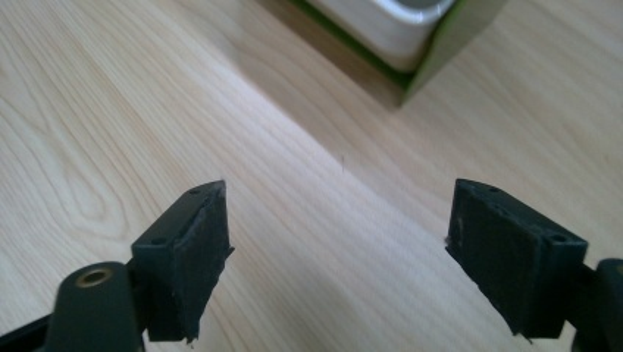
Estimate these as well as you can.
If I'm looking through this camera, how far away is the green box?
22.4 cm or so.
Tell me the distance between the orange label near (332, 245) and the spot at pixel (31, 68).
I can't find the orange label in this picture.
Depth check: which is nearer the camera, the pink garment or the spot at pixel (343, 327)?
I'd need a view that shows the pink garment, and this one doesn't.
